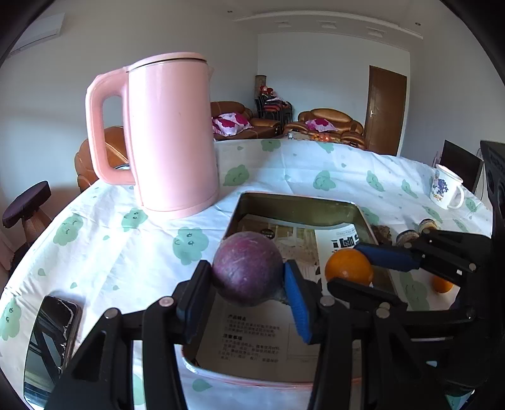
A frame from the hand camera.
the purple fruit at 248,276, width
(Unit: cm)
~4cm

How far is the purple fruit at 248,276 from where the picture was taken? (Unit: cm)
~10cm

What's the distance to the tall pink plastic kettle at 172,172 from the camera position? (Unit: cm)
~24cm

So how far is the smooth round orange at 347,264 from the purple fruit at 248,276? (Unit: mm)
~76mm

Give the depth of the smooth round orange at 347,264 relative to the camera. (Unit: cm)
~12cm

